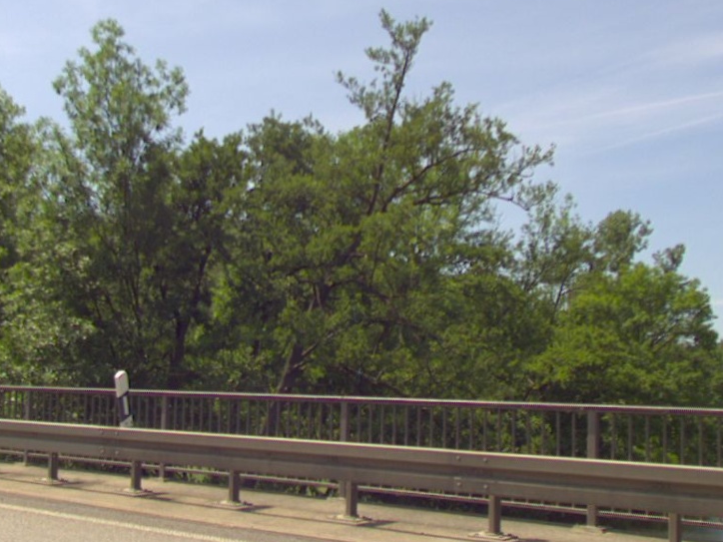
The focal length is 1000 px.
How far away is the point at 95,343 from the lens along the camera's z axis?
1079 inches

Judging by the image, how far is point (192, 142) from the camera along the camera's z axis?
3572 cm

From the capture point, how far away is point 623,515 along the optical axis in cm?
802

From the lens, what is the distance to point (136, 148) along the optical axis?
28.1 meters

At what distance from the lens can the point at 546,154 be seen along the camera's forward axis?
26.7m

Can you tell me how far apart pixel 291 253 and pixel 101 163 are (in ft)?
22.8

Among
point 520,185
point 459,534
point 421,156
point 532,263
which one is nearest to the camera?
point 520,185

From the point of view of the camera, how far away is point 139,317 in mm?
29273

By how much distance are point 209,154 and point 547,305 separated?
1140 inches

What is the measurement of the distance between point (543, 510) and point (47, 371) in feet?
71.6

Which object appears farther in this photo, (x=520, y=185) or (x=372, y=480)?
(x=520, y=185)

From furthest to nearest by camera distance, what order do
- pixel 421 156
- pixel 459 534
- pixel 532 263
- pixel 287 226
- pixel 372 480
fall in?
pixel 532 263 → pixel 459 534 → pixel 287 226 → pixel 421 156 → pixel 372 480

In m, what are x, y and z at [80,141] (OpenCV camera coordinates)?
(-7.75, -3.48, 26.86)

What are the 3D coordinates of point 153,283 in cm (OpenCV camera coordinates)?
(-651, 38, 3050)

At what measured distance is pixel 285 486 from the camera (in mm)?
9950

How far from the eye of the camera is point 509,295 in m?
49.3

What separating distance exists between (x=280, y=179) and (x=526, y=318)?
102 ft

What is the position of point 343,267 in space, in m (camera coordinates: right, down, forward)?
(-0.61, -0.11, 29.94)

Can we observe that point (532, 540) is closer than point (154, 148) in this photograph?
No

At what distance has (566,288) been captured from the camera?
55.9 meters

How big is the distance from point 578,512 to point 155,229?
21.8m

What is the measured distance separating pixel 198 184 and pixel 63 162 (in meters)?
7.87

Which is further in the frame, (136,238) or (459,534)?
(459,534)
